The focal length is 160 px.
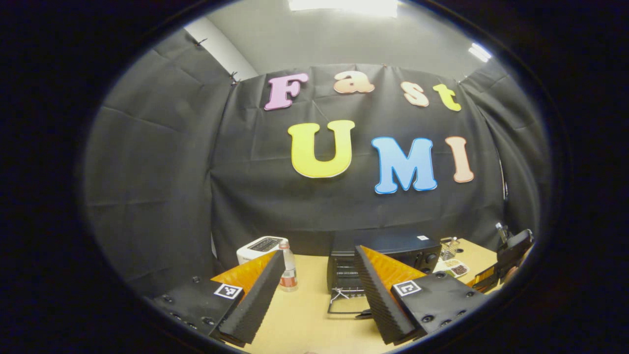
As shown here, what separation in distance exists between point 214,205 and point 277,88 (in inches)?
38.39

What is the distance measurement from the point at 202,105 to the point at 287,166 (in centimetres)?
75.1

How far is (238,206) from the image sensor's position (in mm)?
815

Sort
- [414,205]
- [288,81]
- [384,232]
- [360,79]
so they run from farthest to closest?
1. [288,81]
2. [360,79]
3. [414,205]
4. [384,232]

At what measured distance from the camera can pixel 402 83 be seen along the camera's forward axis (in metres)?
0.772

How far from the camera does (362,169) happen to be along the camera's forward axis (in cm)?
75.4

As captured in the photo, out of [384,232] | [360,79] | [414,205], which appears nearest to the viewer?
[384,232]

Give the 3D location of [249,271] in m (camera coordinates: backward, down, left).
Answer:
(-0.096, 0.081, 0.051)

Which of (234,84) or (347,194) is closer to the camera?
(347,194)

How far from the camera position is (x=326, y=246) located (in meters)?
0.745

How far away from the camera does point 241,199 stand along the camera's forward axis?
31.88 inches

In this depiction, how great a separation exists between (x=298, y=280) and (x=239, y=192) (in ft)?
1.972

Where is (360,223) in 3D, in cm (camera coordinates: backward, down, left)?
(-72.1, 24.2, -22.5)

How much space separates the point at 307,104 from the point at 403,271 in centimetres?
97.6

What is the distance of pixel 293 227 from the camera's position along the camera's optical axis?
770 mm

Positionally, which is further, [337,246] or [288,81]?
[288,81]

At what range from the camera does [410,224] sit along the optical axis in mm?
669

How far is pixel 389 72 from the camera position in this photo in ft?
2.614

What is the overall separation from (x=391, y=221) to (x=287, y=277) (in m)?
0.561

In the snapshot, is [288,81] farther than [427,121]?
Yes

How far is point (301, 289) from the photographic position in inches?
17.57

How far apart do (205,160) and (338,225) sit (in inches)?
33.39

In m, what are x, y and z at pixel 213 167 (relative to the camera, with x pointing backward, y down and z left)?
(-0.832, -0.089, 0.633)
